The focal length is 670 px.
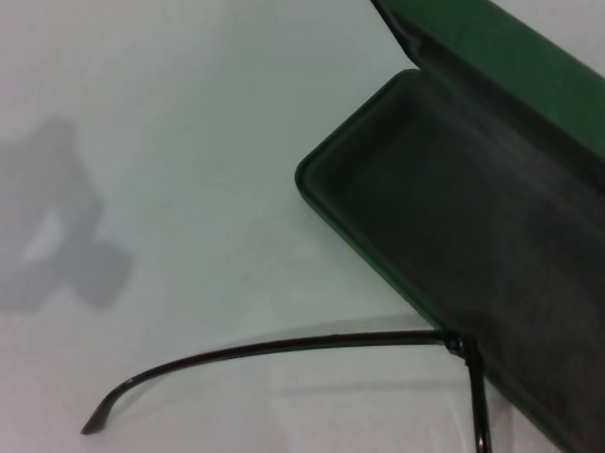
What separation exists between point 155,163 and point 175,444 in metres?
0.10

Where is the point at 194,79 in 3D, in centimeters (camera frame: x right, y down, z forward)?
(-4.0, -5.5, 25.3)

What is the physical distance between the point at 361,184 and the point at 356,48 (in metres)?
0.06

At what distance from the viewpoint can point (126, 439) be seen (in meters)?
0.21

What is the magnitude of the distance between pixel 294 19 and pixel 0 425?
0.17 metres

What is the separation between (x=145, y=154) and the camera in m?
0.25

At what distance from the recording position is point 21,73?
10.54 inches

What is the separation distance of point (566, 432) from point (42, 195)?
19.0cm

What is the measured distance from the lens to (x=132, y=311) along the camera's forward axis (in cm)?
22.7

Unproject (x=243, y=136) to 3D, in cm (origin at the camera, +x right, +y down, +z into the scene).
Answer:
(-2.1, -3.2, 24.1)

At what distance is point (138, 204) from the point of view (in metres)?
0.24

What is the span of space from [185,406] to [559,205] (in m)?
0.13

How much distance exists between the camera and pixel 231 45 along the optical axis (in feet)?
0.84

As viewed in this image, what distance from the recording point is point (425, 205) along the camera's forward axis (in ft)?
0.71

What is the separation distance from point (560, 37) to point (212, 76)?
0.405 feet

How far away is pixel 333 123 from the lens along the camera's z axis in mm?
236

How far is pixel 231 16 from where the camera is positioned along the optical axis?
0.26 meters

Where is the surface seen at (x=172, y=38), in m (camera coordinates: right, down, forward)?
(-0.050, -0.073, 0.260)
